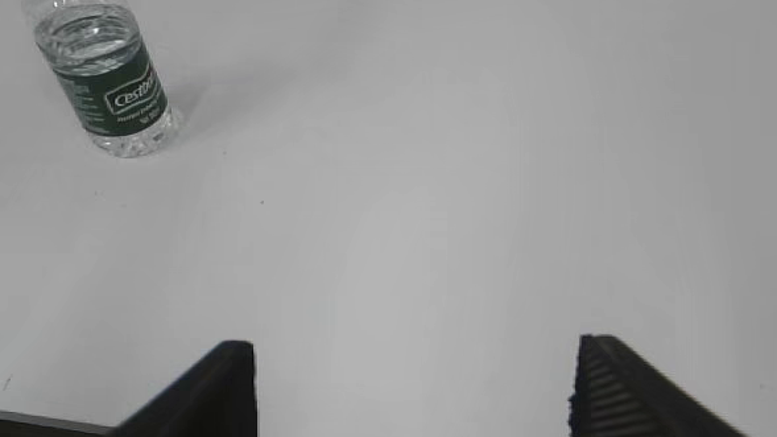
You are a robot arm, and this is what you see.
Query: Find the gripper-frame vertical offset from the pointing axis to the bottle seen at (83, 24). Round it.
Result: 4 centimeters up
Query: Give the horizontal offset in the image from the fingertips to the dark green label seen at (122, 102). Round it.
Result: 19 centimeters to the left
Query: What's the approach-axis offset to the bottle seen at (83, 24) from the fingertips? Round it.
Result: about 31 centimeters
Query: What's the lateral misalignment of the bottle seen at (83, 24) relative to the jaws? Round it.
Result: 19 centimeters to the left
